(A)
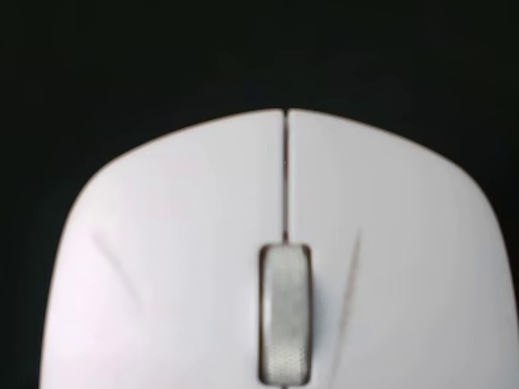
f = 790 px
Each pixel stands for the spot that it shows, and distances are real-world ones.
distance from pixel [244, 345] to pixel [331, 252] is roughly 1.6 centimetres
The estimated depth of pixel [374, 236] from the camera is 10.3 centimetres.
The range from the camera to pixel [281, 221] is 10.2 centimetres.
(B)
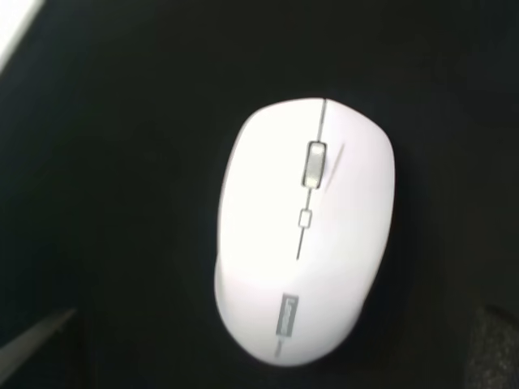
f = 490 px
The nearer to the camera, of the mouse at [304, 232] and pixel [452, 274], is the mouse at [304, 232].
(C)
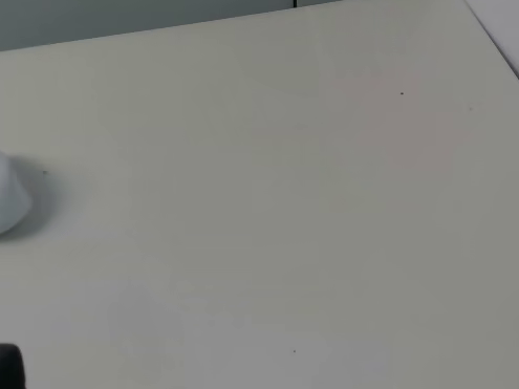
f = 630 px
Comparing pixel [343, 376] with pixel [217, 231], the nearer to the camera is pixel [343, 376].
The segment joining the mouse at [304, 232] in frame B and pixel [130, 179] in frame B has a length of 8.2 centimetres.
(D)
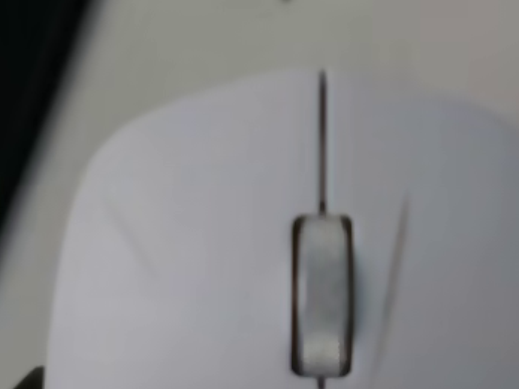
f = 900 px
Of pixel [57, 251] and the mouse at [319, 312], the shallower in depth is the mouse at [319, 312].
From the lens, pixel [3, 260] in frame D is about 18.0 centimetres away.
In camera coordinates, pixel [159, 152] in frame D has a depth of 9.5 centimetres.
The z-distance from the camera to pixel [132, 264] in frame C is 45.8 centimetres.
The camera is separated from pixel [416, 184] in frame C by 48.8 centimetres.
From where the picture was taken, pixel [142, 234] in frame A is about 10.3 centimetres away.
